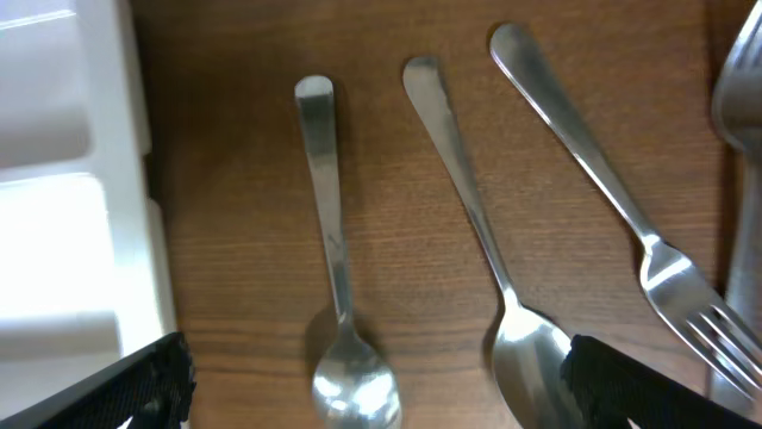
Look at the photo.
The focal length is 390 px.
**Does the metal handle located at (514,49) fall inside the left half of the frame?**
No.

**Splitting the image down the middle and listing items per half, on which half's list, right or left, does the metal handle not appear?**
Left.

